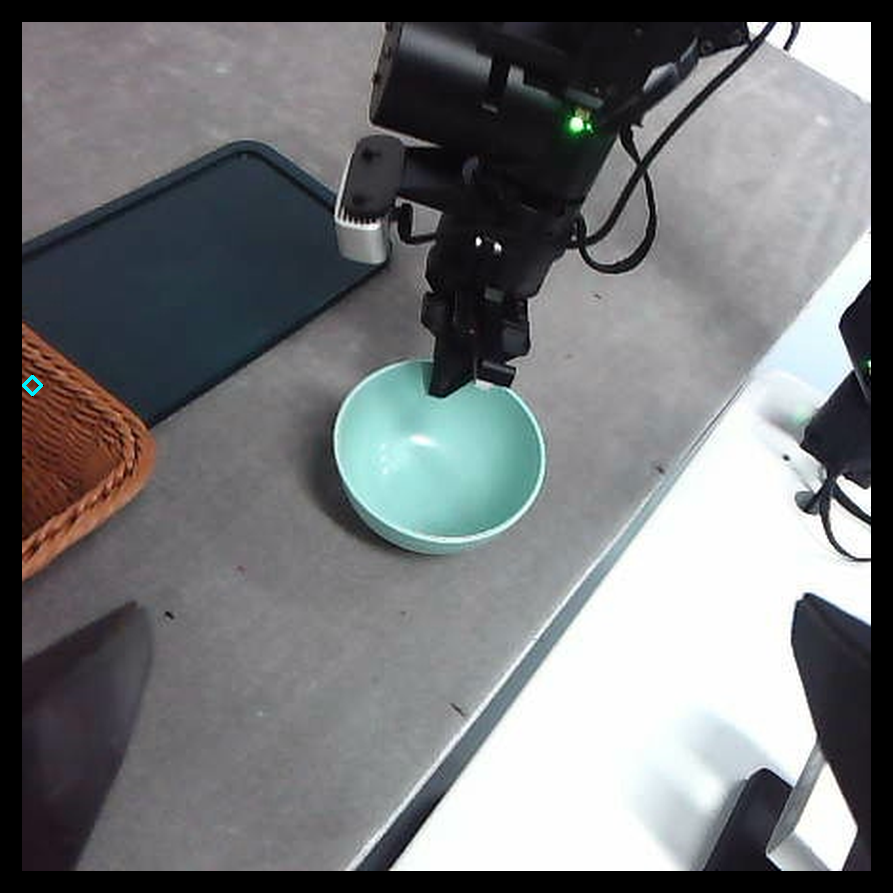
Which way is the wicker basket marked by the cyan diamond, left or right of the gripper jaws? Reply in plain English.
In this image, the wicker basket marked by the cyan diamond sits on the gripper's left.
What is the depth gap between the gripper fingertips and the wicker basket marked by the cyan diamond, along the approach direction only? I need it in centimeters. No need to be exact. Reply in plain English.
The along-axis distance from the fingertips to the wicker basket marked by the cyan diamond works out to 33 cm.
